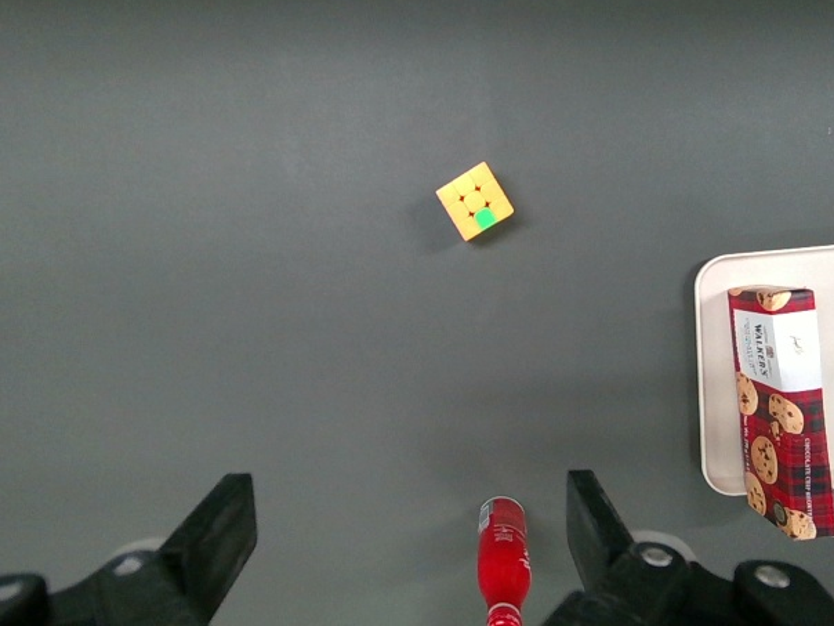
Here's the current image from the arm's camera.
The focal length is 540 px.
[request] How far forward of the tool tip is the bottle at (501, 561), along the tool axis in centimeters?
[reply] 29.4
[request] Give me the in-plane correction for aiming the gripper at the bottle at (501, 561). Give it in centimeters. Positive means left and down.
[reply] [-6.6, 24.0]
